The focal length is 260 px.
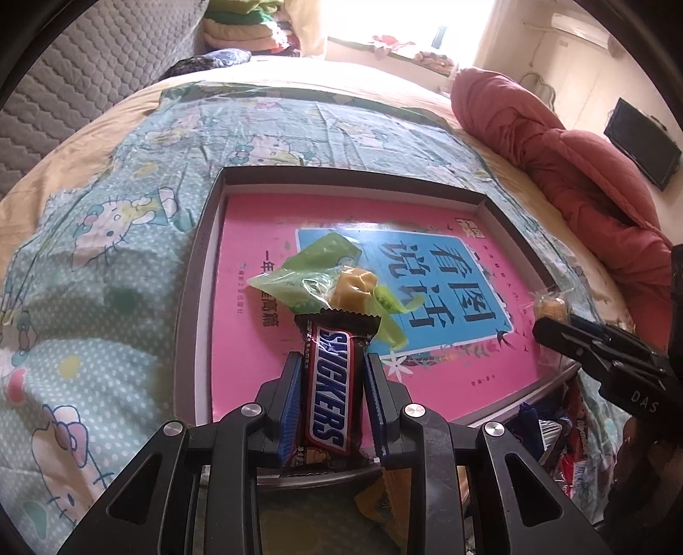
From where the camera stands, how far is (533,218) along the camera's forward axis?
0.358 m

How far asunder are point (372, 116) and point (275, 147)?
287mm

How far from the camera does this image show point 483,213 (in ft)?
0.916

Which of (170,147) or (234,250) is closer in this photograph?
(234,250)

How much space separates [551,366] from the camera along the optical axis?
0.159m

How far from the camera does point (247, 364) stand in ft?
0.421

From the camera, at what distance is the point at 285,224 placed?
201mm

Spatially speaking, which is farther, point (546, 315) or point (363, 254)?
point (363, 254)

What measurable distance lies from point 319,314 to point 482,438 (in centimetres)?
8.9

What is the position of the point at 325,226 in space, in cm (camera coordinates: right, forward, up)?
(-0.8, 21.0, 5.5)

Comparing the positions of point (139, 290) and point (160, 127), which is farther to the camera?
point (160, 127)

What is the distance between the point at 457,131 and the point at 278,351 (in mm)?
781

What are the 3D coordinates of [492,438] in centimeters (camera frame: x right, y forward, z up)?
(4.7, 6.0, -4.4)

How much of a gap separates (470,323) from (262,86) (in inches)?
23.33

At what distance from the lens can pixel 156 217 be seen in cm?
17.7

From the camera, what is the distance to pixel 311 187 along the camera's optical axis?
227mm

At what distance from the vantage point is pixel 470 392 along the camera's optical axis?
14.4cm
